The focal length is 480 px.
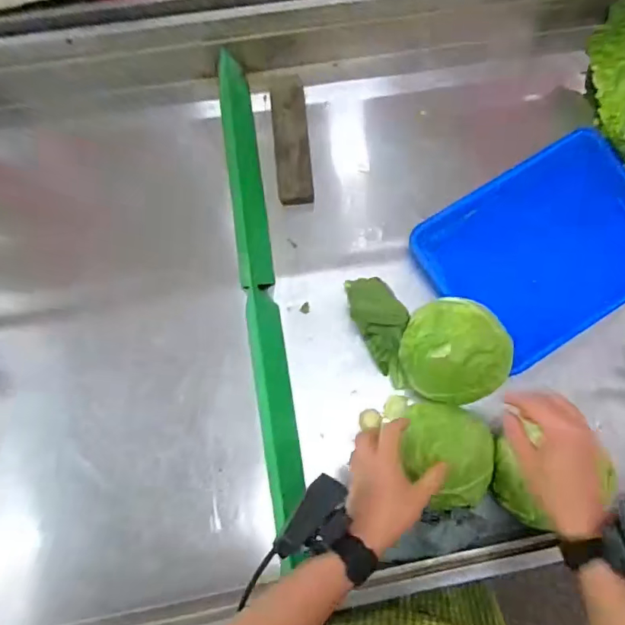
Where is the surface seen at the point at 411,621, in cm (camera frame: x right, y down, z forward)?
(11.4, 35.1, 51.7)

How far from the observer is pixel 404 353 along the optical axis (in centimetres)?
57.0

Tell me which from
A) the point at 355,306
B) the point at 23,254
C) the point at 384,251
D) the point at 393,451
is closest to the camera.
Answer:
the point at 393,451

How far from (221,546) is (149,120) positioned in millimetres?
655

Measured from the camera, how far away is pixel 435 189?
0.719 m

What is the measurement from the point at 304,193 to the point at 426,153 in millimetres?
194

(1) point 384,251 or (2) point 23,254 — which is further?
(2) point 23,254

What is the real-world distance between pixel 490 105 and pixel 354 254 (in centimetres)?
31.8

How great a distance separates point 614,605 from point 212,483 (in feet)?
1.562

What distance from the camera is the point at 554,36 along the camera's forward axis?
0.878 meters

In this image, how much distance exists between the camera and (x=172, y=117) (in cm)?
83.6

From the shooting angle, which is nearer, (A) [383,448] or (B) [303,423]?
(A) [383,448]

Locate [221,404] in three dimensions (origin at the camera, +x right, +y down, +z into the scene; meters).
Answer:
(-0.120, 0.129, 0.688)

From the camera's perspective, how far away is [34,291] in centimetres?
80.5

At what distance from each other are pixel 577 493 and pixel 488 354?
0.597 ft

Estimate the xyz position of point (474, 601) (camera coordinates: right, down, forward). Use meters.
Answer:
(0.223, 0.396, 0.612)

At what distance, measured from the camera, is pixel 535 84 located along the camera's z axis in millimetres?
752

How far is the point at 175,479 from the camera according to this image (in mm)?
655

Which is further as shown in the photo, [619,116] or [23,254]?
[23,254]

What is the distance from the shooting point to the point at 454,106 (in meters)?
0.719

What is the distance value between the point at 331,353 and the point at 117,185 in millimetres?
465

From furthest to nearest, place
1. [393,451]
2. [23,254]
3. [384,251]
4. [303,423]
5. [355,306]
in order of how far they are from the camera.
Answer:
[23,254], [384,251], [303,423], [355,306], [393,451]

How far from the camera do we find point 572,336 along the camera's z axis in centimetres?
63.1
